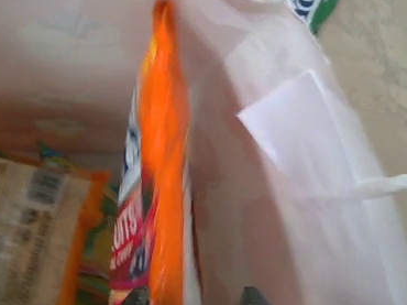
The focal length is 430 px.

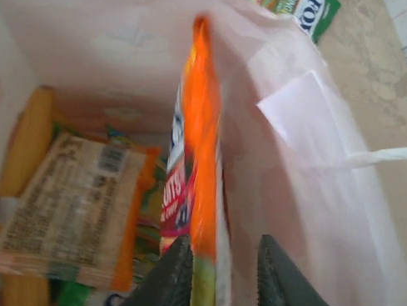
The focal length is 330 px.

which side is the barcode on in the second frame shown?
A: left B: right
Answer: A
